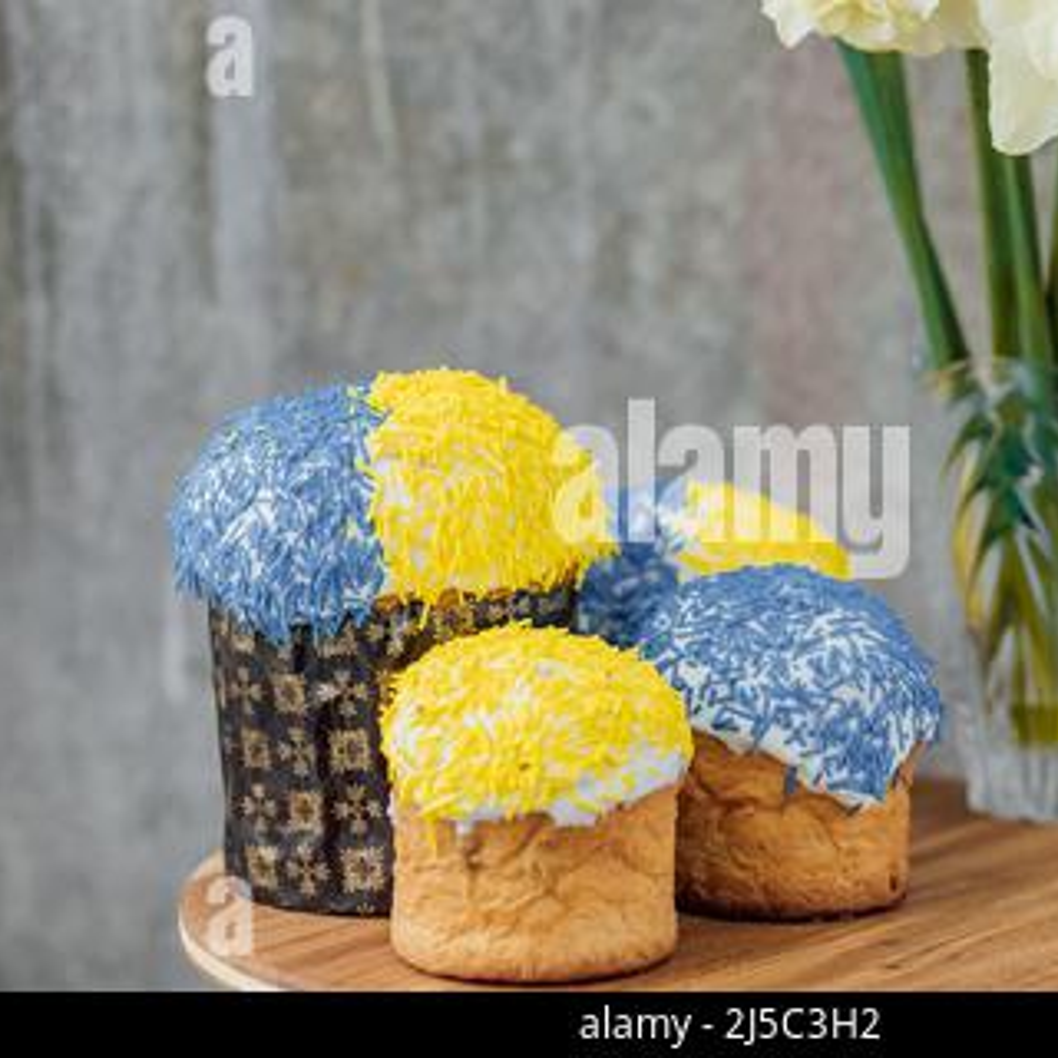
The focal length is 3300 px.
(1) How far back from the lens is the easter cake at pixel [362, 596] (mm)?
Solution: 854 millimetres
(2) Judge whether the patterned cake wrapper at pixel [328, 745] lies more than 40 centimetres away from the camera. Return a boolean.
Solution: True
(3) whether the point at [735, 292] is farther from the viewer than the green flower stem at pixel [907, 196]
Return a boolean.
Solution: True
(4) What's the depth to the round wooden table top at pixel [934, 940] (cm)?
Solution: 87.2 centimetres
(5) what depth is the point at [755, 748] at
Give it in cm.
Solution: 87.0 centimetres
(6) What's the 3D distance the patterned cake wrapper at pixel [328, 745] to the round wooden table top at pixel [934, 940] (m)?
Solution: 0.169 metres
